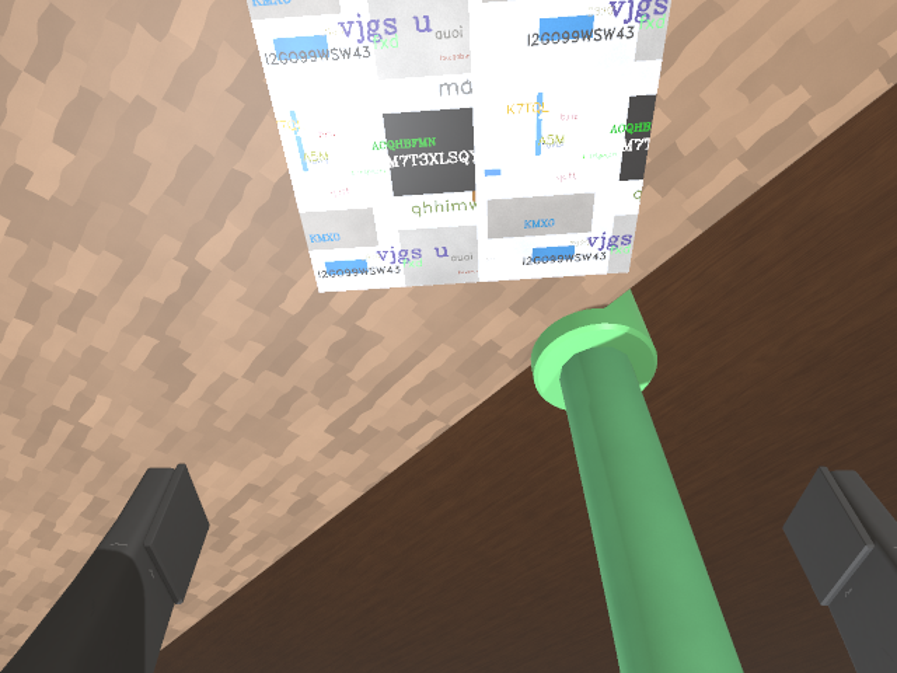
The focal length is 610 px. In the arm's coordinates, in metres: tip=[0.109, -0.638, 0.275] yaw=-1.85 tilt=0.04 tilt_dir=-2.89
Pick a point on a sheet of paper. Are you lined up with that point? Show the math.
Sheet of paper: pixel (463, 133)
Going straight down, the gripper lands at: (453, 41)
Offset right in the image: about 0.006 m
Offset up in the image: about -0.048 m
Image right, in the arm's axes = (cos(yaw), sin(yaw)) = (cos(-1.85), sin(-1.85)) = (-0.276, -0.961)
Image up, in the arm's axes = (-sin(yaw), cos(yaw)) = (0.961, -0.276)
Move = offset right * image right + offset up * image up = 0.006 * (-0.276, -0.961) + (-0.048) * (0.961, -0.276) = (-0.048, 0.007) m
Target = tip + move = (0.109, -0.638) + (-0.048, 0.007) = (0.061, -0.631) m
Distance to move = sqrt((-0.048)^2 + 0.007^2) = 0.049 m
Lined up (within 0.02 m)? 0.049 >= 0.02, so no
